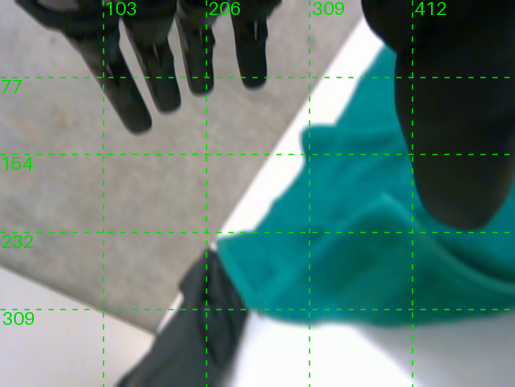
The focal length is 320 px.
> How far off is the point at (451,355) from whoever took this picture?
Roughly 19.2 centimeters
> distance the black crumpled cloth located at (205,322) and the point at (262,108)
Roughly 51.5 centimeters
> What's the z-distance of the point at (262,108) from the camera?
Roughly 73.8 centimeters
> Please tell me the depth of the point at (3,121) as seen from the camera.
Roughly 60.1 centimeters
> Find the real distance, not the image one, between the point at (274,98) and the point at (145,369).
Roughly 59.3 centimeters
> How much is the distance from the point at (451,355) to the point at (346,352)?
Roughly 8.1 centimeters
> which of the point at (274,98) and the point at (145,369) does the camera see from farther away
The point at (274,98)
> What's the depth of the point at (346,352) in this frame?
Roughly 25.2 centimeters
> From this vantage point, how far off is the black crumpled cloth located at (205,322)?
Roughly 37.0 centimeters
